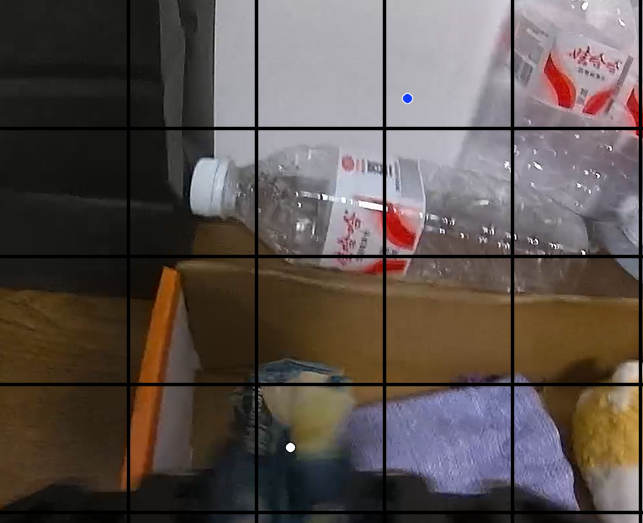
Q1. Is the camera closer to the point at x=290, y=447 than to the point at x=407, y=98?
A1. yes

